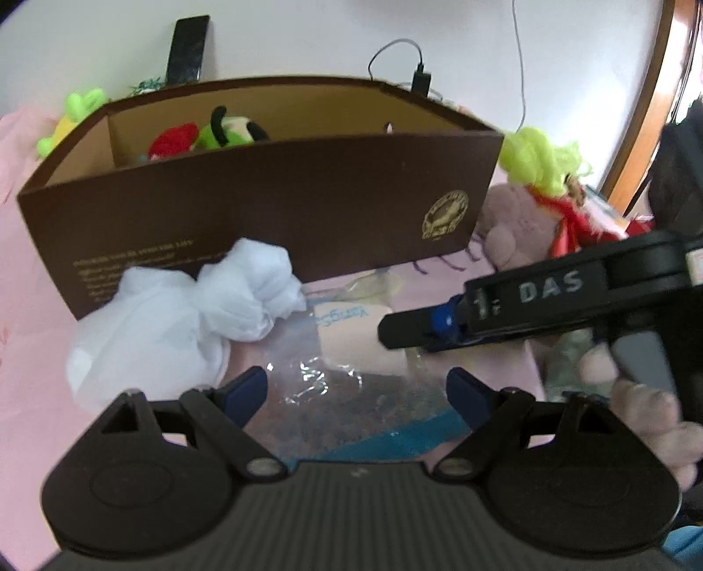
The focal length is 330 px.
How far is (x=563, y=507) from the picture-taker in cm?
4.1

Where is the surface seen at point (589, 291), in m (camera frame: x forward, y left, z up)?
(0.081, -0.068, 0.000)

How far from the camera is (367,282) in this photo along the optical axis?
24.0 cm

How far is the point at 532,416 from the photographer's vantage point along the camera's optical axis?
8.2 centimetres

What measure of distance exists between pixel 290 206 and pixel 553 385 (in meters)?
0.193

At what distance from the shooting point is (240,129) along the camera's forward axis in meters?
0.253

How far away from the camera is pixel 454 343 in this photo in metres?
0.144

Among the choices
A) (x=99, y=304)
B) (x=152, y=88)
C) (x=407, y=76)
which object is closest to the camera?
(x=99, y=304)

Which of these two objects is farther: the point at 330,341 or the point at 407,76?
the point at 407,76

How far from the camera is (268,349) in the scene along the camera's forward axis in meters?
0.178

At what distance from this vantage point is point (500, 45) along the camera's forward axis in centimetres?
64.5

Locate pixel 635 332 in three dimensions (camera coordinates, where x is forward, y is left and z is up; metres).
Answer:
(0.103, -0.117, -0.017)

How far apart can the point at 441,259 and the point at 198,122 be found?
0.926ft

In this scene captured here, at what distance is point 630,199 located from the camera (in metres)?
1.228

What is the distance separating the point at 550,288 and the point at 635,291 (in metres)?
0.029

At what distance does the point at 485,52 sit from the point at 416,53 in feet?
0.702

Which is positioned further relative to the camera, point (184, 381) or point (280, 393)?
point (280, 393)

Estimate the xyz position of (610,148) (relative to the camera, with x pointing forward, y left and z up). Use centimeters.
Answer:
(103.6, -110.3, 64.1)

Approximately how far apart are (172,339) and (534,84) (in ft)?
3.630

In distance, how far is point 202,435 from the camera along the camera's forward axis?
0.072 metres

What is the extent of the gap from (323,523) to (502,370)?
0.173 metres

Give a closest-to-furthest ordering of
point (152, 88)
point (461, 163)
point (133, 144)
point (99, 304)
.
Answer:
1. point (99, 304)
2. point (461, 163)
3. point (133, 144)
4. point (152, 88)

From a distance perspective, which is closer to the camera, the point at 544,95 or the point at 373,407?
the point at 373,407
